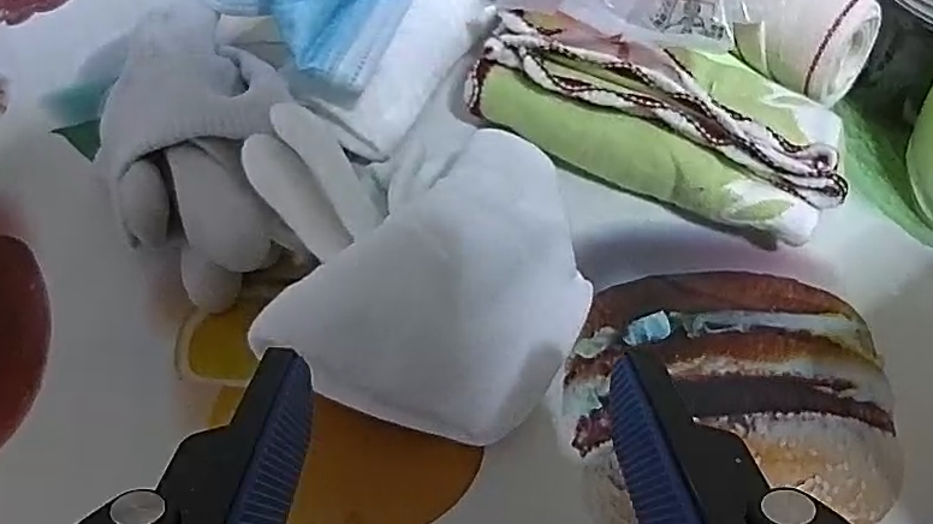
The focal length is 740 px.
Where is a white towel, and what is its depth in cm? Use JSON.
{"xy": [441, 325], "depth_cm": 14.6}
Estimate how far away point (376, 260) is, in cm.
14.3
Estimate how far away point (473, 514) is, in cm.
15.1
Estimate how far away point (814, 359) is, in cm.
18.1
